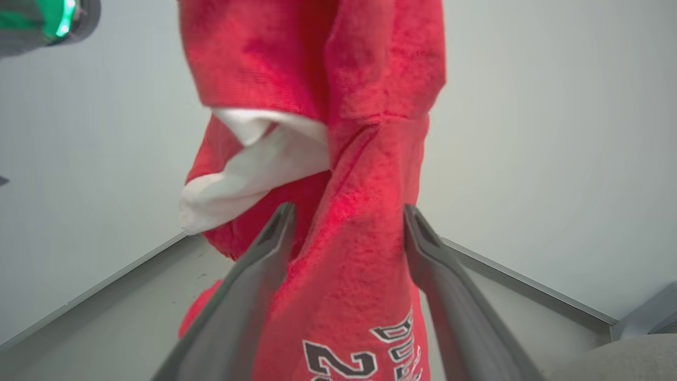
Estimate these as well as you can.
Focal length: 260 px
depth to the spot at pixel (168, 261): 629 mm
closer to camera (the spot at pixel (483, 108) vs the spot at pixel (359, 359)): the spot at pixel (359, 359)
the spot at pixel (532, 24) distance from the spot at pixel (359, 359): 505 mm
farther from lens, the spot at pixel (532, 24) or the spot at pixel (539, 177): the spot at pixel (539, 177)
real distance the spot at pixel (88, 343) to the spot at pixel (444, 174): 792 mm
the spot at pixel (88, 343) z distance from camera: 468 mm
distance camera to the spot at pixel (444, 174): 569 mm
